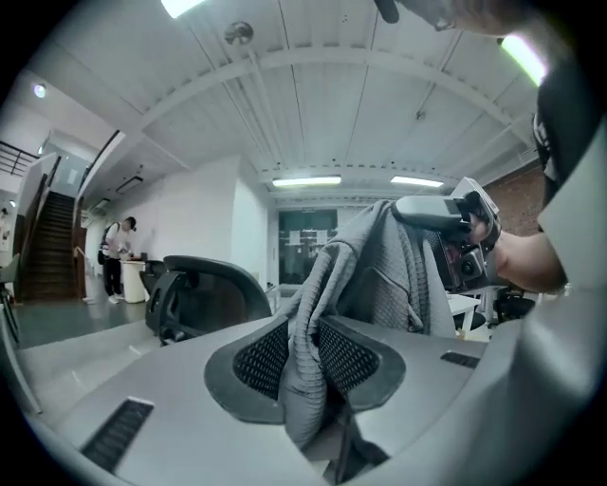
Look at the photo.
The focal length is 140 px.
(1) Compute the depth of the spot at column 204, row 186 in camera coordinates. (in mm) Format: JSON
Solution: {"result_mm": 2052}
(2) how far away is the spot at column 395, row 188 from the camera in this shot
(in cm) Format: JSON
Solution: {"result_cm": 314.6}
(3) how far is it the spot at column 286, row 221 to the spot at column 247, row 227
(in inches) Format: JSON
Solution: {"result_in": 88.3}
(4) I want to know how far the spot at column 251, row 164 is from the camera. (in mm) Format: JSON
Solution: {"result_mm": 2465}
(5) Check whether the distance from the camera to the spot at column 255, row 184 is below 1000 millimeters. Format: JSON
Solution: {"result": false}
